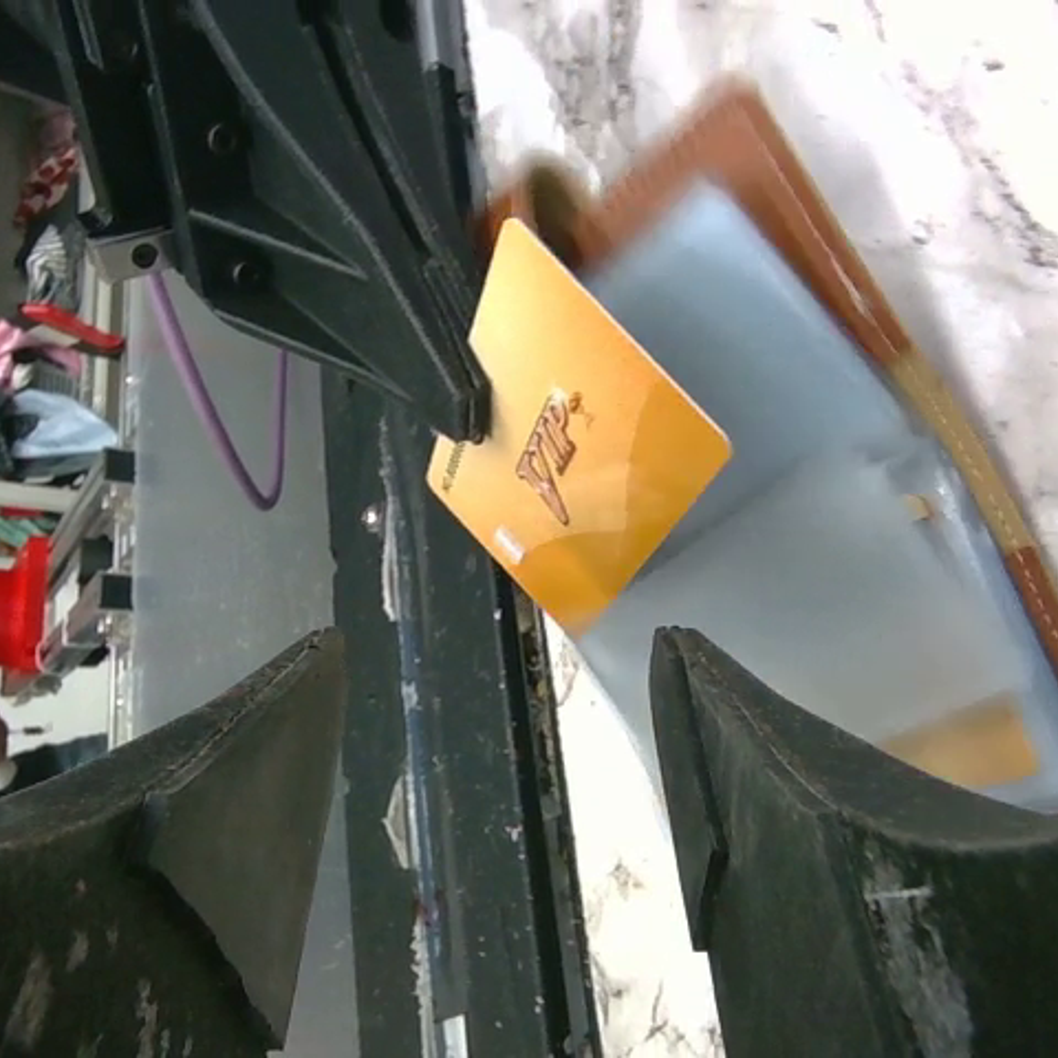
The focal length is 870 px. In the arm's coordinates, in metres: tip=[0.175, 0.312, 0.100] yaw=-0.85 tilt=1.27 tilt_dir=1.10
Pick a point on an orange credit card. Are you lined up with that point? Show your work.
Orange credit card: pixel (600, 452)
Where the gripper would land, going straight down: (806, 666)
Error right in the picture ≈ 0.014 m, ignoring height (the point only appears left of the landing spot because of the viewpoint)
Error up in the picture ≈ 0.034 m
Picture right, in the arm's axes = (cos(yaw), sin(yaw)) = (cos(-0.85), sin(-0.85)) = (0.660, -0.751)
Picture up, in the arm's axes = (-sin(yaw), cos(yaw)) = (0.751, 0.660)
Move = error right × picture right + error up × picture up = 0.014 × (0.660, -0.751) + 0.034 × (0.751, 0.660) = (0.035, 0.012) m
New position = tip + move = (0.175, 0.312) + (0.035, 0.012) = (0.210, 0.324) m
Distance to move = √(0.035² + 0.012²) = 0.037 m
Lined up (within 0.02 m)? 0.037 ≥ 0.02, so no
